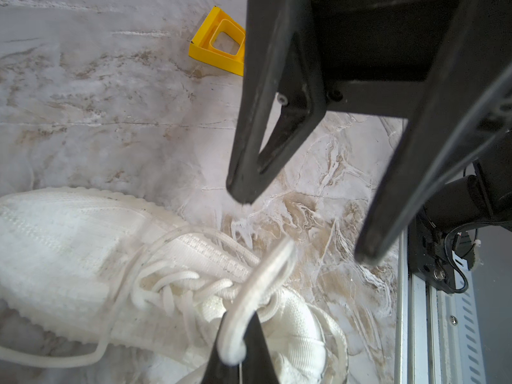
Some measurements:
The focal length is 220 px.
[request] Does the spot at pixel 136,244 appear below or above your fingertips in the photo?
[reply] above
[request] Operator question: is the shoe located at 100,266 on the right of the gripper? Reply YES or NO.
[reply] NO
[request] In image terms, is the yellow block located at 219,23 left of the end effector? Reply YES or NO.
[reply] YES
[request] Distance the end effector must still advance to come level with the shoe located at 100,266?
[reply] 1.2 inches
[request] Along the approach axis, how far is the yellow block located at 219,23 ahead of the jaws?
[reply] 12.0 inches
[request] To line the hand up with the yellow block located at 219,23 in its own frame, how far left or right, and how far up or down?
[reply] left: 1.1 inches; up: 6.2 inches
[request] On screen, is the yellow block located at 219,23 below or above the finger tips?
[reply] above
